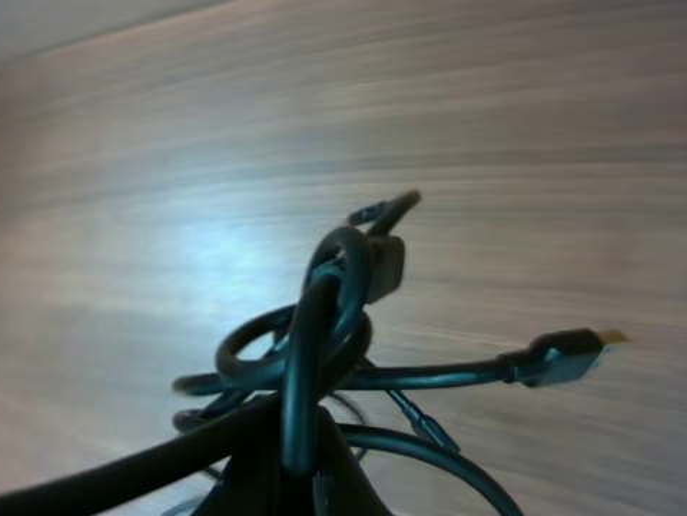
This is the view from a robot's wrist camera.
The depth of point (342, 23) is 19 in.
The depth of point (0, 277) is 23 in.
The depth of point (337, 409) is 16 in.
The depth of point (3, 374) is 22 in.
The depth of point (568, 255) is 14 in.
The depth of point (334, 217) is 17 in.
